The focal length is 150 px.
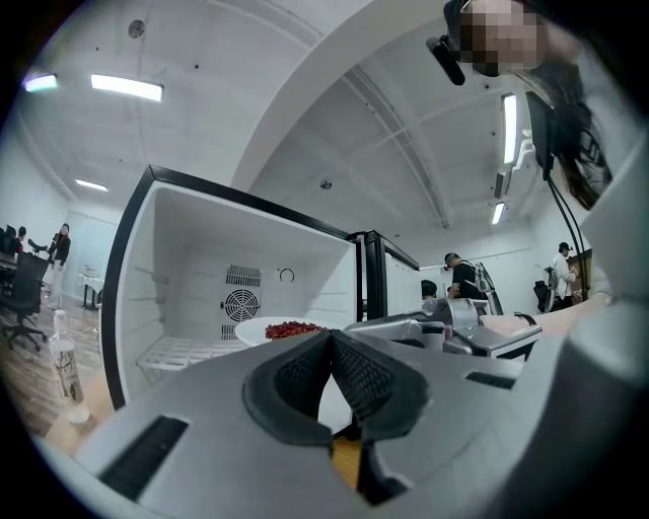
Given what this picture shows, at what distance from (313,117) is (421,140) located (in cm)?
171.5

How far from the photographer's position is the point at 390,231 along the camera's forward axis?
16.353 feet

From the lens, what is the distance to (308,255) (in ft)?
1.276

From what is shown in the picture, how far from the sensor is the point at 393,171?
2.654m

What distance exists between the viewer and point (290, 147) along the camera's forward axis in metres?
2.228

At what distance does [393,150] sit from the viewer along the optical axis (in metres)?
2.192

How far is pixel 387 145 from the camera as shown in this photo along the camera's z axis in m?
2.116

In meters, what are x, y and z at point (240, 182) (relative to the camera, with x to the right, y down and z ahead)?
(-0.883, -0.777, 1.367)

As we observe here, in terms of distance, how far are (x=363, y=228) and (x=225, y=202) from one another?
4849 millimetres

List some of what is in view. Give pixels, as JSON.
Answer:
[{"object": "plate", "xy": [254, 331]}, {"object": "food", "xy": [295, 327]}]

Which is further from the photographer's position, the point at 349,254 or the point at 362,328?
the point at 349,254

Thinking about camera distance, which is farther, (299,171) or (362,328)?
(299,171)

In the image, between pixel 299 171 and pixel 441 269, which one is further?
pixel 441 269

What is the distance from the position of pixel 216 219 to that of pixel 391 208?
423.9 centimetres

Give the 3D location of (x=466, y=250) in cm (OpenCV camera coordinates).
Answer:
(455.5, -23.5, 393.8)

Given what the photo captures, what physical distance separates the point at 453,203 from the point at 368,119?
3.272m

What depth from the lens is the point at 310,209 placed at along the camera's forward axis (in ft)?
12.732

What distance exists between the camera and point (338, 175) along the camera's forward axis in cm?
285.9
